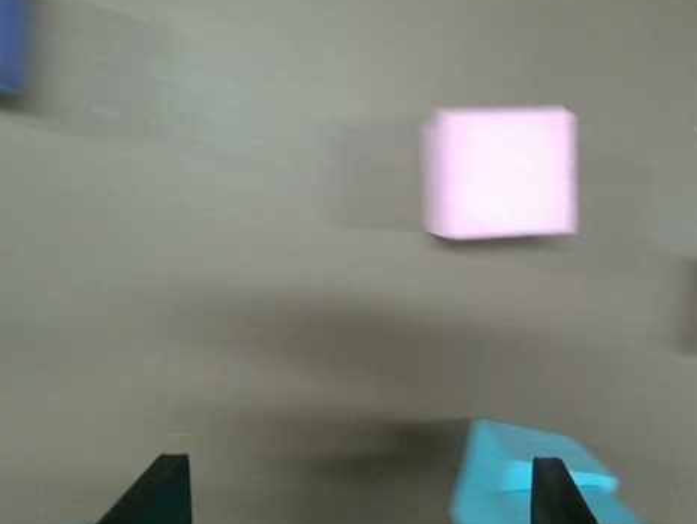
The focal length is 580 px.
point (262, 264) distance to camera	13 inches
point (174, 518) z-depth	6 inches
point (427, 336) range from camera	13 inches
